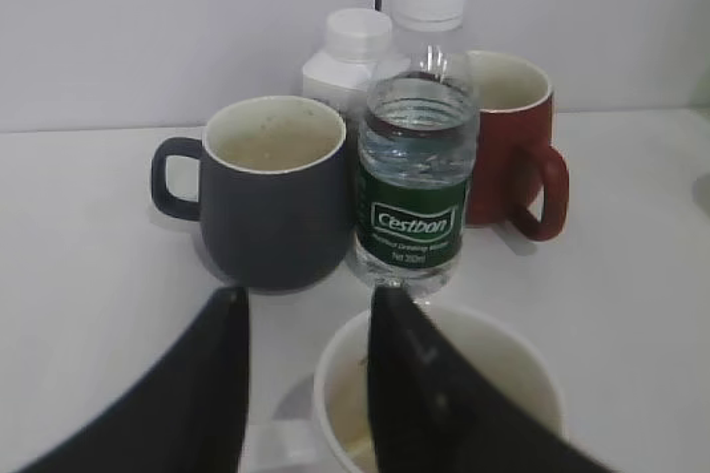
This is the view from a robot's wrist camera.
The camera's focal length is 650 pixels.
In the gripper frame, what is the left/right and up/down move toward the white cup at (505, 374)? Answer in m.
=> 0.074 metres right, 0.085 metres down.
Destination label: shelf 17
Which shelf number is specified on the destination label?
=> The destination label specifies shelf 17.
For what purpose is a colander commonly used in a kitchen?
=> A colander is commonly used to drain water from foods such as pasta or washed vegetables.
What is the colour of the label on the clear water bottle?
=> Green with white lettering
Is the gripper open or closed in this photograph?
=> The gripper is open.
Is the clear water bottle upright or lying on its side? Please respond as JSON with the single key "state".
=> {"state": "upright"}
